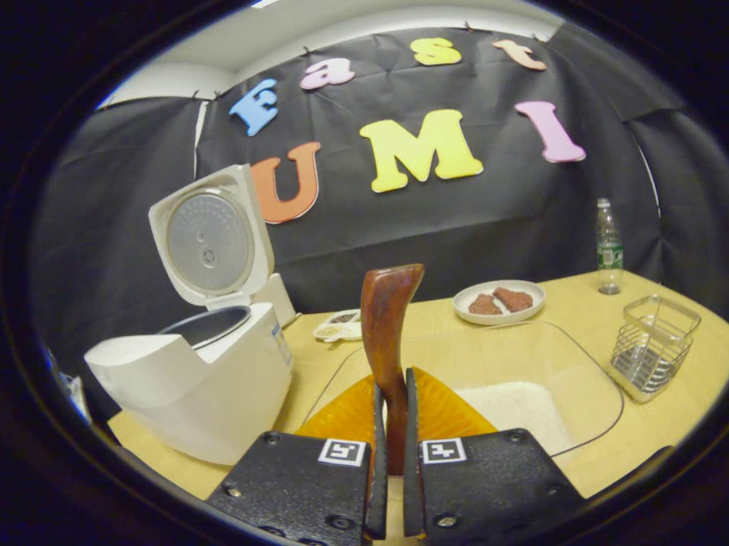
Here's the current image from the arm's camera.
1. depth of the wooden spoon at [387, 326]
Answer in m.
I'd say 0.110 m.
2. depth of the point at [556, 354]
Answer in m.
I'd say 0.250 m.
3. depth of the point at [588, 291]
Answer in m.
I'd say 0.384 m.
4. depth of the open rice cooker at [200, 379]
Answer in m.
I'd say 0.142 m.
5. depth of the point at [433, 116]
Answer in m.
I'd say 0.640 m.
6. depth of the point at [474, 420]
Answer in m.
I'd say 0.074 m.
